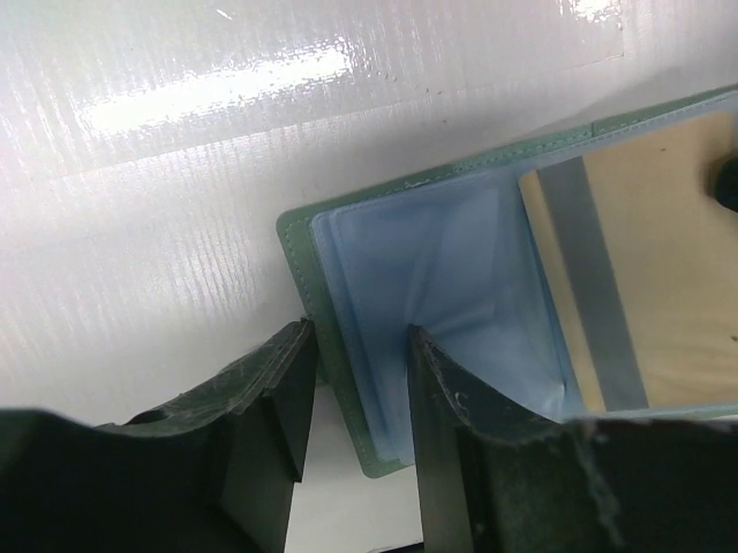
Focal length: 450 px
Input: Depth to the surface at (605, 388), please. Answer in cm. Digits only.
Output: 15.4
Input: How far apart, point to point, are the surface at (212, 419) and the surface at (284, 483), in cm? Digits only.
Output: 4.3
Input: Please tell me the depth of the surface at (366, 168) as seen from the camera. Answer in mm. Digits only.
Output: 139
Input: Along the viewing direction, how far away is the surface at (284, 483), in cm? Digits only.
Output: 10.4
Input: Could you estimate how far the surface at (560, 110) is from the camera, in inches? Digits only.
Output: 5.5
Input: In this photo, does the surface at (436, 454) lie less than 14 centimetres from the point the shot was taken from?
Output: yes
